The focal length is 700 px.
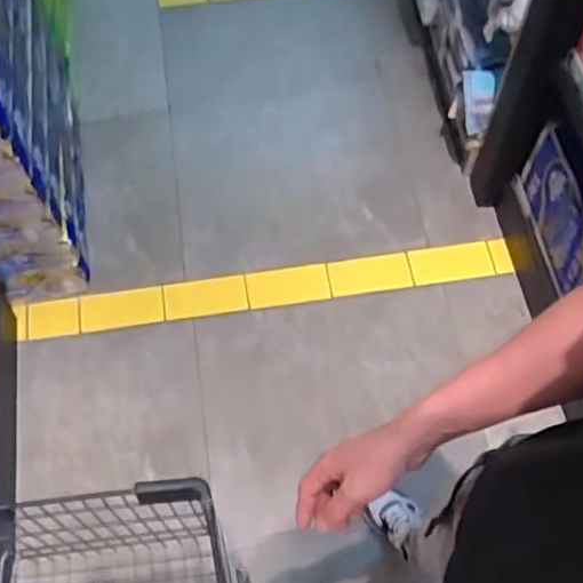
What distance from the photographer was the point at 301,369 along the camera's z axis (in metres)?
1.57

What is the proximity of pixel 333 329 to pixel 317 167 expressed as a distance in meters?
0.66

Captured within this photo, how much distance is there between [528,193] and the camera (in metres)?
1.63

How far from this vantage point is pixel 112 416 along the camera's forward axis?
59.79 inches

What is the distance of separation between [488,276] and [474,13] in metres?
0.60

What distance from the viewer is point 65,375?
154.9 centimetres

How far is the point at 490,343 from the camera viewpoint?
1628 millimetres

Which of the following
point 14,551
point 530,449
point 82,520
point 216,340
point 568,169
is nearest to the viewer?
point 530,449

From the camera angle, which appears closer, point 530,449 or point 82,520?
point 530,449

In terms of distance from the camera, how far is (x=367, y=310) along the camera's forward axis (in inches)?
63.88

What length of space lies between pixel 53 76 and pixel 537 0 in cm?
111.3

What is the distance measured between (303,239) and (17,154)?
71.2 cm

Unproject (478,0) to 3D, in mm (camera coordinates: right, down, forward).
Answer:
(426, -657, 1668)

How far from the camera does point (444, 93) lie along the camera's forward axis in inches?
75.55

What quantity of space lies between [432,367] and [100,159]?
1.08m

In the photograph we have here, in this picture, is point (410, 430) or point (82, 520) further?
point (82, 520)

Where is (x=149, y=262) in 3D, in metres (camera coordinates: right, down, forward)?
(-0.346, -0.066, 1.710)

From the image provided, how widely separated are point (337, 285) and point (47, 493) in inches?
32.72

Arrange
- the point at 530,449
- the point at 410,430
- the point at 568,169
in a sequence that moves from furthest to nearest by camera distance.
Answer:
the point at 568,169, the point at 410,430, the point at 530,449

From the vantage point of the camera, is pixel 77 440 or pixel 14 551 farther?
pixel 77 440

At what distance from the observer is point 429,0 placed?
188.2 centimetres

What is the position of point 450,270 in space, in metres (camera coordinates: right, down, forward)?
(0.389, -0.047, 1.723)

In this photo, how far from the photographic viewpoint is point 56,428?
146.8 cm
